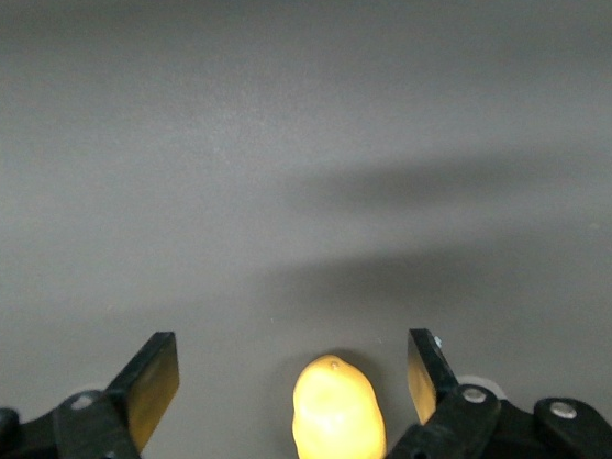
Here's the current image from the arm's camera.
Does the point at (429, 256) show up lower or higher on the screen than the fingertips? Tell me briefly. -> The point at (429, 256) is higher in the picture.
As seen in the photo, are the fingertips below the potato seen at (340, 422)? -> No.
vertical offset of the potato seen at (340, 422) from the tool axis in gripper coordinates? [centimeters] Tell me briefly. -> It's 9.5 cm down in the gripper's frame.
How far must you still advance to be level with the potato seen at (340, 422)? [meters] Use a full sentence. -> For the fingertips to be even with the potato seen at (340, 422), the arm must advance 0.108 m.
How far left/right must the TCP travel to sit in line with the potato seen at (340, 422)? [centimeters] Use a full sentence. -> The sideways correction needed to align the end effector with the potato seen at (340, 422) is 2.3 cm to the right.
